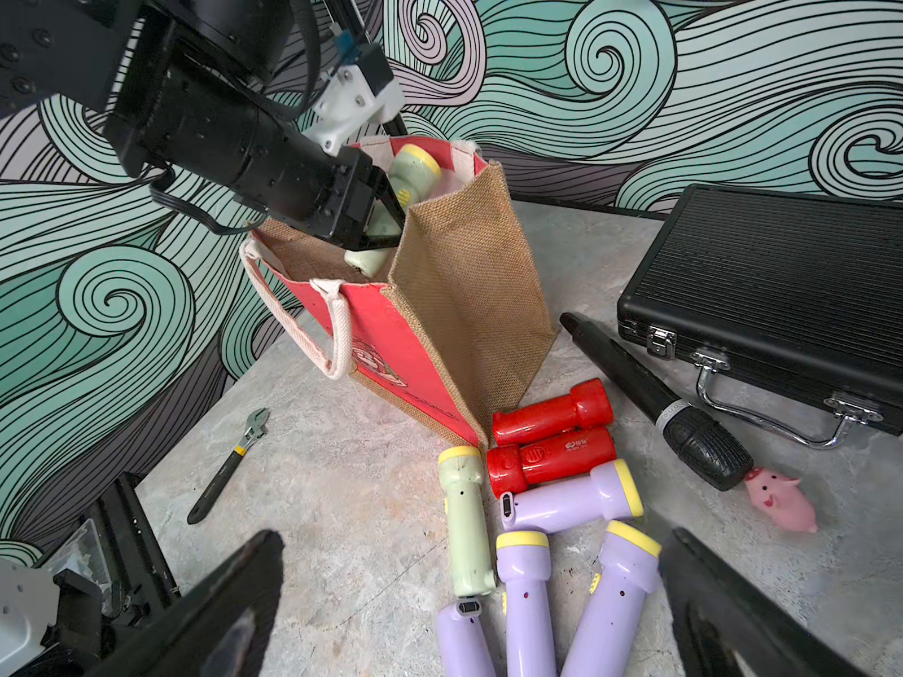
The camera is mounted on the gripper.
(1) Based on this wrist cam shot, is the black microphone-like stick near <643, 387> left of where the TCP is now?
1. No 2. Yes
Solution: 1
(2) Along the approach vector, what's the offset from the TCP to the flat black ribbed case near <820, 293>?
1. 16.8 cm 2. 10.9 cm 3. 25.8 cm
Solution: 3
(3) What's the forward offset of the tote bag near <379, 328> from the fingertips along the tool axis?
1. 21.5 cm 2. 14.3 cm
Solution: 1
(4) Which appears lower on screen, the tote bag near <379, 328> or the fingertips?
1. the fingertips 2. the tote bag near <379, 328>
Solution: 1
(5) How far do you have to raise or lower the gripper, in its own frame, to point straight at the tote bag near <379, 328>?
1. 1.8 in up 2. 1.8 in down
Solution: 2
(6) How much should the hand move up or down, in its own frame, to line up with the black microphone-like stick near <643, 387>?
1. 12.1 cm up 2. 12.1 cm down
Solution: 2
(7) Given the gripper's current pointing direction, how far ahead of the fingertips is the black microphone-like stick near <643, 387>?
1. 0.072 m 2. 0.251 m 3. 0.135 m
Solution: 2
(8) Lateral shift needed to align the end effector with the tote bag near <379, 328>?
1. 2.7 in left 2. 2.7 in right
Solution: 1
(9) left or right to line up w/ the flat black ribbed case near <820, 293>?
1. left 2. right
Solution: 2
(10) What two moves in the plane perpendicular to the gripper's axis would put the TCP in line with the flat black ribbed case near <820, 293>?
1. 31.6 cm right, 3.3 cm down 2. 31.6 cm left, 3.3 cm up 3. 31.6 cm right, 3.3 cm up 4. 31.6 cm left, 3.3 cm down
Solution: 1
